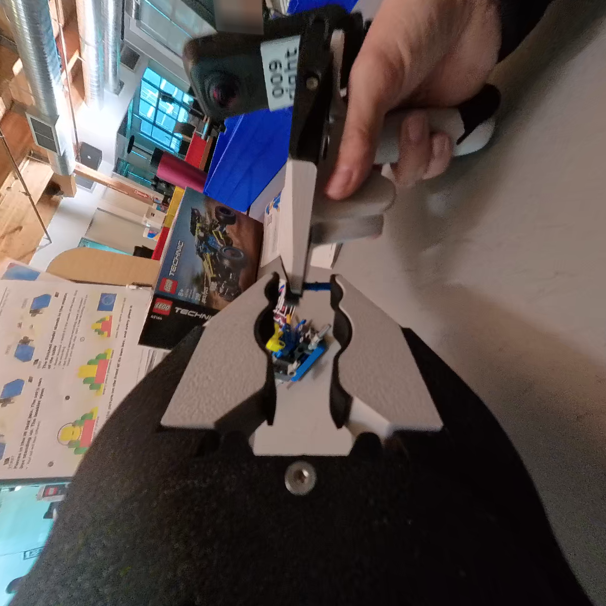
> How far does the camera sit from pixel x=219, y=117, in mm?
196 millimetres.
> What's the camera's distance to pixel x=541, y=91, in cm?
Pixel x=541, y=91 sits about 14.9 centimetres away.
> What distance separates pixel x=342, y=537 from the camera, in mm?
The depth is 43 millimetres.
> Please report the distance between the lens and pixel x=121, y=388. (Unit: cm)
Maybe 38.9 centimetres.
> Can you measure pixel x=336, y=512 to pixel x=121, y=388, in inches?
Straight line: 17.9 inches.
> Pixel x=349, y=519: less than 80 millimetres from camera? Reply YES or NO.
YES.
